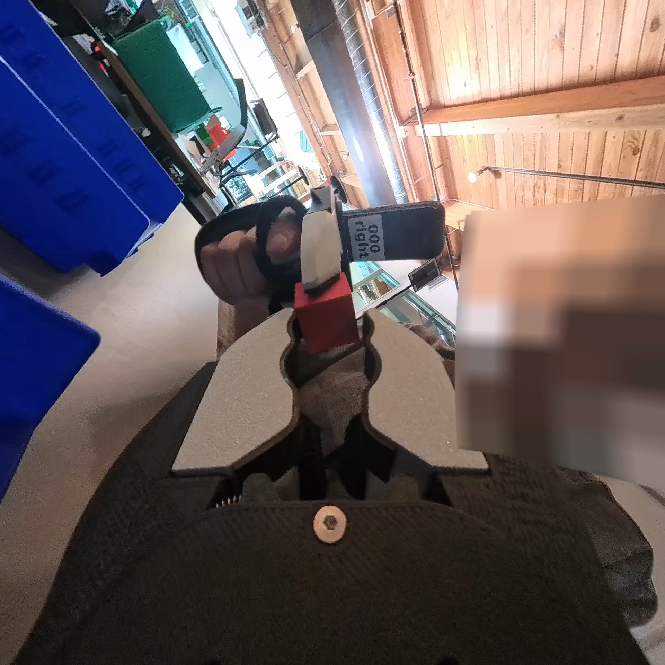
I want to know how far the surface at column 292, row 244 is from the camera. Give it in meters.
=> approx. 0.168 m
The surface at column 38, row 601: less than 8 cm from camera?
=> no
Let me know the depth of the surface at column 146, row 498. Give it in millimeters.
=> approx. 57 mm
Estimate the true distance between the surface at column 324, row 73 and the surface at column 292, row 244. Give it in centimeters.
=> approx. 468.3 cm
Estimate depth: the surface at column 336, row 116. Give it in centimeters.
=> approx. 385.6 cm
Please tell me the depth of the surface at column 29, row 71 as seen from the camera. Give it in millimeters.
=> approx. 316 mm
